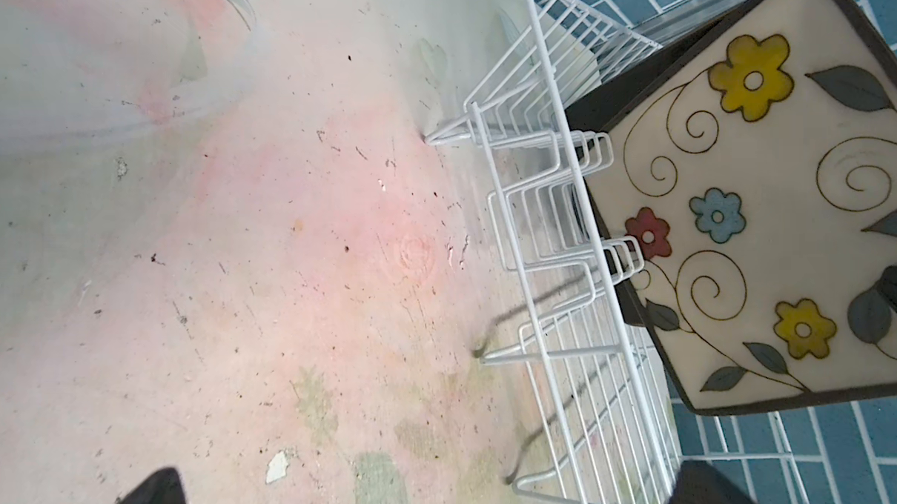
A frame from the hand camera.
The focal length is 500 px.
[request] from the fingertips, is the cream flowered plate at x=775, y=205 under 20 cm away
a. Yes
b. No
[reply] b.
